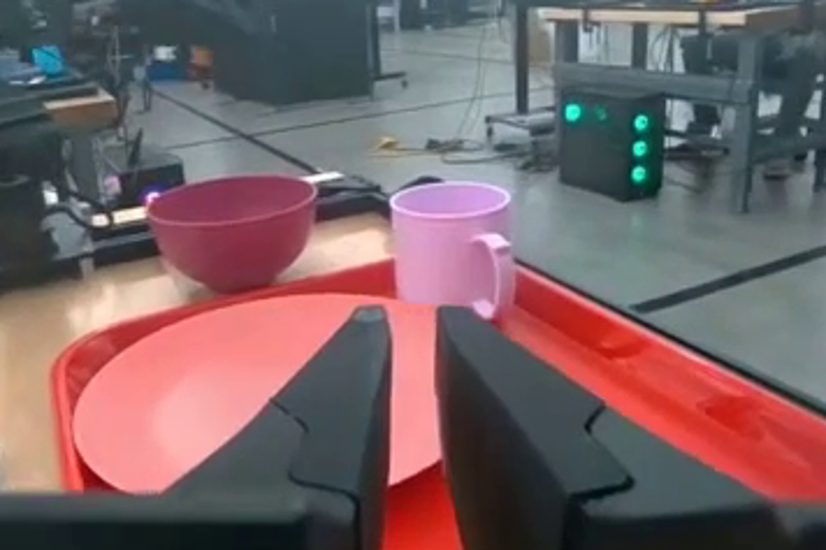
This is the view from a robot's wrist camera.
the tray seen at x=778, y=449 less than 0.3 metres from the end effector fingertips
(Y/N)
N
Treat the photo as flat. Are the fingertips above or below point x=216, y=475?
In the photo, the fingertips are above point x=216, y=475.
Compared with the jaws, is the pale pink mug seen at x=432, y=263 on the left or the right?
In the photo, the pale pink mug seen at x=432, y=263 is found to the right of the gripper.
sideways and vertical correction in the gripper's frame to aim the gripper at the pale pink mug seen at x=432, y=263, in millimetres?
To line the gripper up with the pale pink mug seen at x=432, y=263 in its own frame, it should move 53 millimetres right and 162 millimetres down.
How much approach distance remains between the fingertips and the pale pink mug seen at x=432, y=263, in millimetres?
The forward offset of the pale pink mug seen at x=432, y=263 from the gripper's fingertips along the tool axis is 391 millimetres.
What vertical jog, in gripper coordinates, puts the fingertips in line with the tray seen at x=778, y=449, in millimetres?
The up/down offset of the tray seen at x=778, y=449 from the tool axis, in the gripper's own frame, is 191 millimetres down.
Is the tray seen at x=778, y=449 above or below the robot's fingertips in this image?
The tray seen at x=778, y=449 appears below the robot's fingertips in the image.
